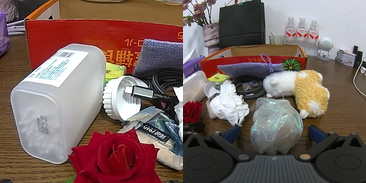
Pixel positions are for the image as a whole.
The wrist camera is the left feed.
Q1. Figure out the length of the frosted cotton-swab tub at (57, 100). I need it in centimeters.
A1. About 10.3 centimeters.

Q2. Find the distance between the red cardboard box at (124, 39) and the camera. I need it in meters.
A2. About 0.266 meters.

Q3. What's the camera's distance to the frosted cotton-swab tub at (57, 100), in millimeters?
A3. About 147 millimeters.

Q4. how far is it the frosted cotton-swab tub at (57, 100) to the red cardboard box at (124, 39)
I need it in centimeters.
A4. About 15.8 centimeters.

